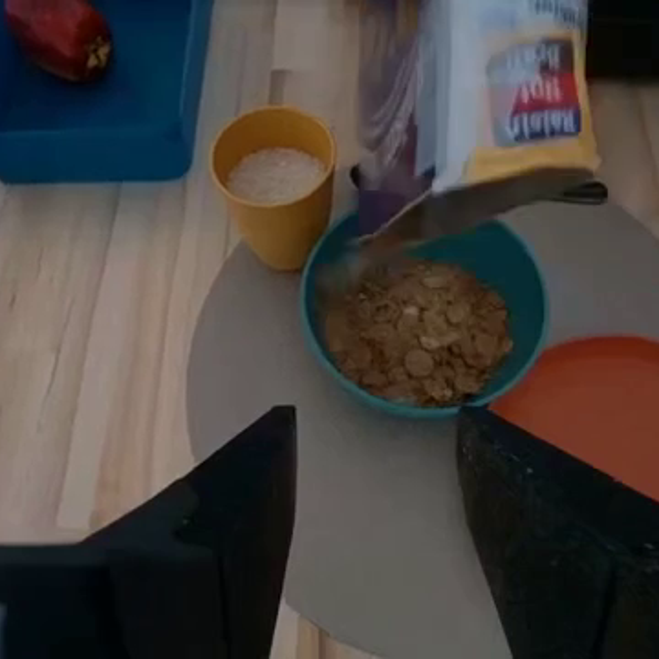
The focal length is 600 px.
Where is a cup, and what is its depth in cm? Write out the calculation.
Location: (282, 227)
Opposite edges: (273, 107), (273, 268)
Span in the image = 268 − 107 = 161 px
True span ≈ 11.0 cm
Depth = focal length × true span / span in the image = 600 × 11.0 / 161 = 41.0 cm
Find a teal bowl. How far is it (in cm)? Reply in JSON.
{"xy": [486, 249], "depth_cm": 39.4}
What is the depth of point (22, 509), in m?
0.385
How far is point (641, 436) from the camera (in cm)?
38.1
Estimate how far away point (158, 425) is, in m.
0.406
